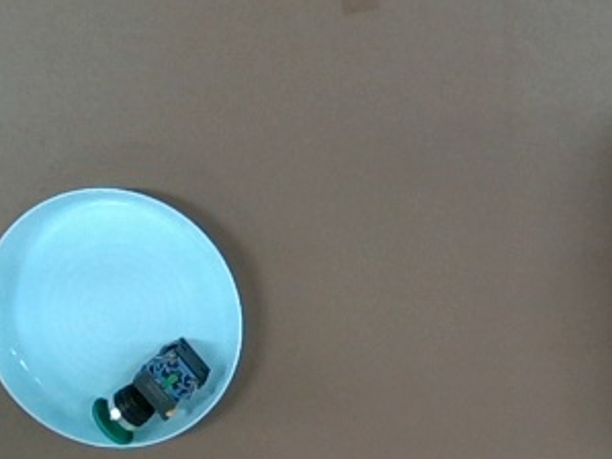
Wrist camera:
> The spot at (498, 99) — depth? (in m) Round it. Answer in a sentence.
It's about 0.52 m away.
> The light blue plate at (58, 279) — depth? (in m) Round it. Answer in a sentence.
It's 0.57 m away.
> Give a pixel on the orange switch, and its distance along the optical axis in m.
The camera can't see the orange switch from here.
